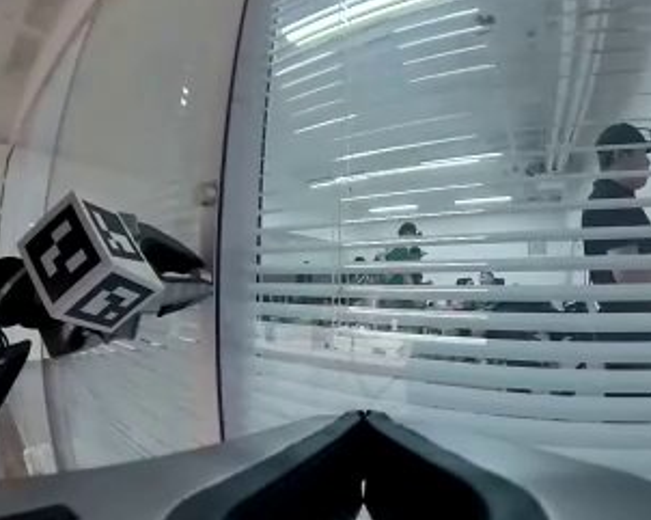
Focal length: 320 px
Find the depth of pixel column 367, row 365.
29 centimetres

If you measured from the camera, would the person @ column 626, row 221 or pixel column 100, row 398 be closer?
the person @ column 626, row 221

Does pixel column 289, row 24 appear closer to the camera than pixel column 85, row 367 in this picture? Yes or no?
yes

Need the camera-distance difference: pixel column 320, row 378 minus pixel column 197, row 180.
-12 centimetres

